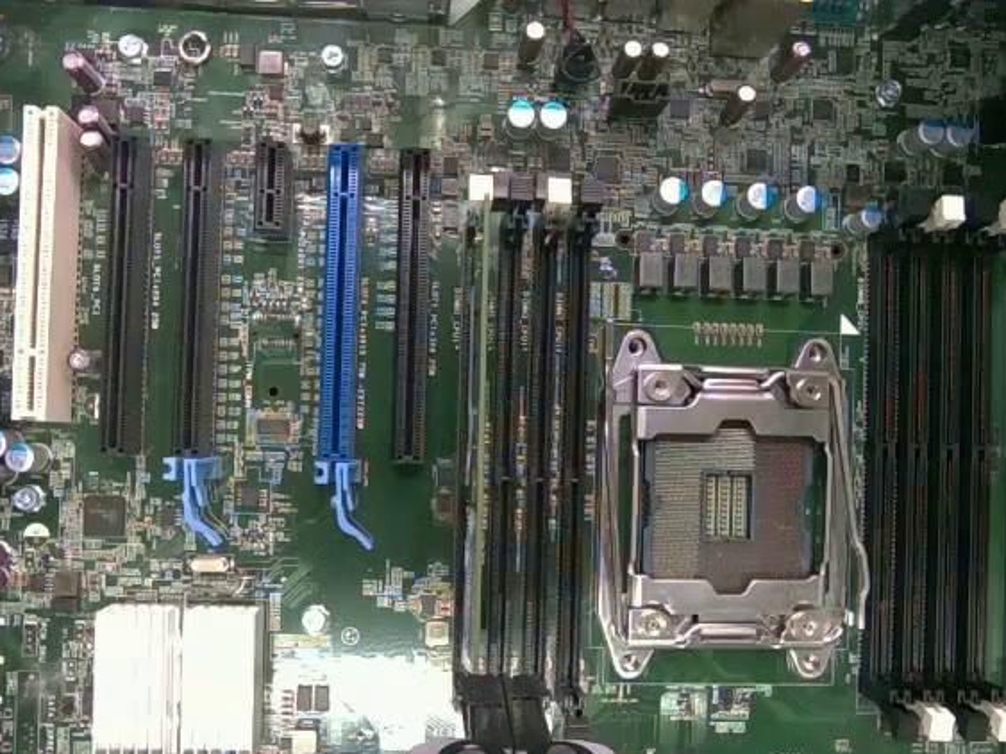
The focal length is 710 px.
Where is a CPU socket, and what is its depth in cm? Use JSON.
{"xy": [728, 494], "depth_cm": 20.9}
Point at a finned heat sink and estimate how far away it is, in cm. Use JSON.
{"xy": [174, 678], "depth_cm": 19.4}
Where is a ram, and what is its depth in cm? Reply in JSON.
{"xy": [481, 447], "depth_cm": 20.6}
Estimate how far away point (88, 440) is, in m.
0.203
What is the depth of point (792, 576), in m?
0.210
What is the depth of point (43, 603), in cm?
20.1
